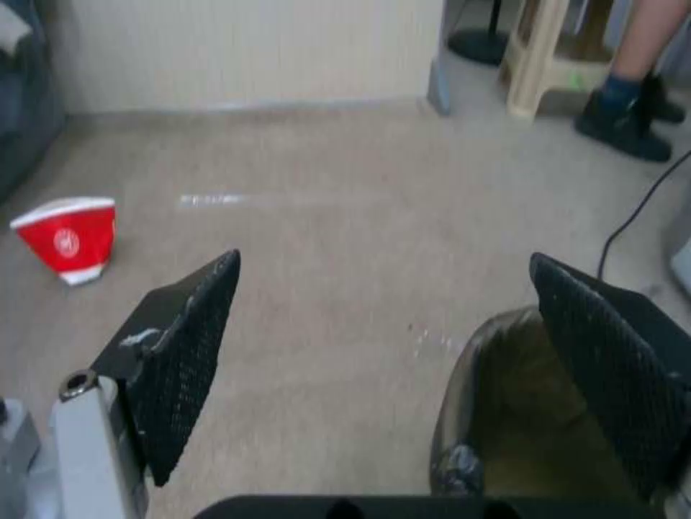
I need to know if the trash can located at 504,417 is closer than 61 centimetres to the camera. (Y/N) Y
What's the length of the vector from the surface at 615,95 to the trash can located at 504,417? I get 112.6 centimetres.
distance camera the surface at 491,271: About 73.5 centimetres.
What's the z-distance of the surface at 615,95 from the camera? I'd estimate 109.2 centimetres.
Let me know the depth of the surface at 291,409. 51.8 centimetres from the camera.
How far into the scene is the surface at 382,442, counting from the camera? The surface at 382,442 sits about 50.2 centimetres away.
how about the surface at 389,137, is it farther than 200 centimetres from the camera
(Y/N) N
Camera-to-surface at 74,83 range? Roughly 103.1 centimetres from the viewpoint.
